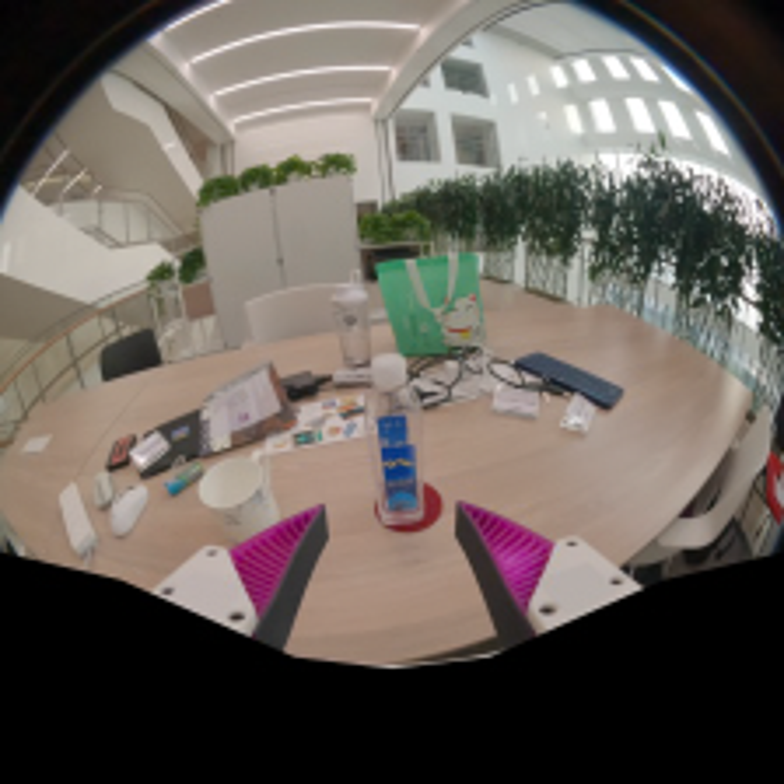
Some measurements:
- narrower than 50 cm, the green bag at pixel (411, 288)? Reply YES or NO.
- YES.
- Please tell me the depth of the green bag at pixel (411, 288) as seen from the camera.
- Approx. 724 mm.
